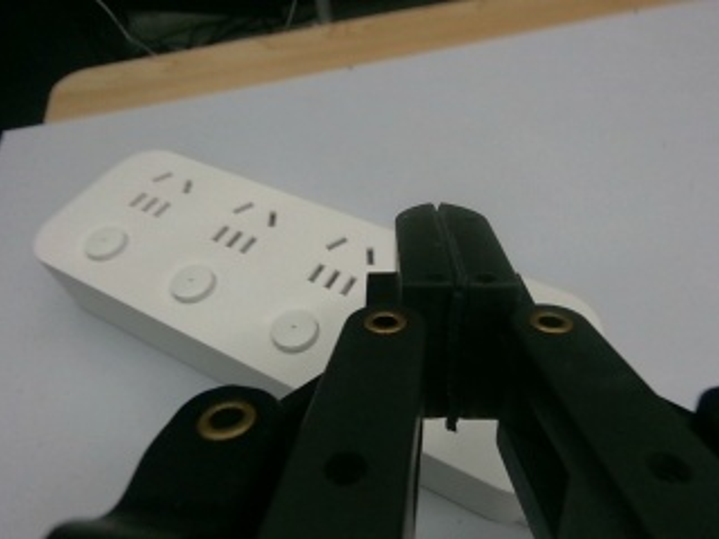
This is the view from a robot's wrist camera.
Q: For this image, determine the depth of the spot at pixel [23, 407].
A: Approx. 188 millimetres.
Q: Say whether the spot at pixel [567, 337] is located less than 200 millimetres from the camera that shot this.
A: Yes.
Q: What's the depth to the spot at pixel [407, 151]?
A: Approx. 264 millimetres.
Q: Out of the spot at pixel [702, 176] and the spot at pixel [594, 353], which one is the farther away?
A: The spot at pixel [702, 176].
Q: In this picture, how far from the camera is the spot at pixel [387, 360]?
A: Approx. 69 millimetres.
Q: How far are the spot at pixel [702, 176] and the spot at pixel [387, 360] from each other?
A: Approx. 242 millimetres.
